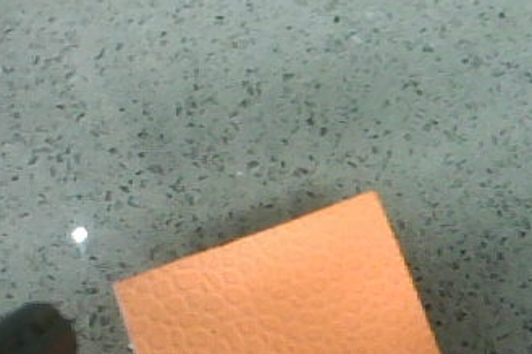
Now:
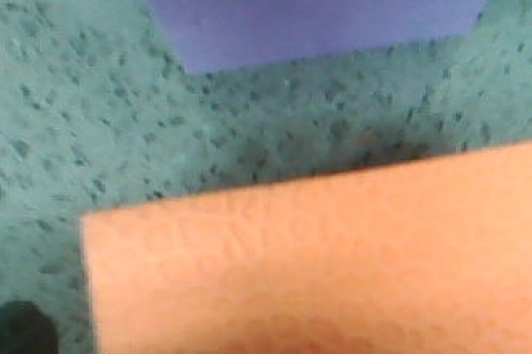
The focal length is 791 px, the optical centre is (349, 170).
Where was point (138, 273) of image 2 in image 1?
moved
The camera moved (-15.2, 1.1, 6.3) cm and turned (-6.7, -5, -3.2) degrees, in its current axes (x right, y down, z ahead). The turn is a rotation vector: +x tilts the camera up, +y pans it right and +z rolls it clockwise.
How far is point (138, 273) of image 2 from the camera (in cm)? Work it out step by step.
In image 1: it moved, so can't triangulate
Depth by eye ≈ 10.1 cm
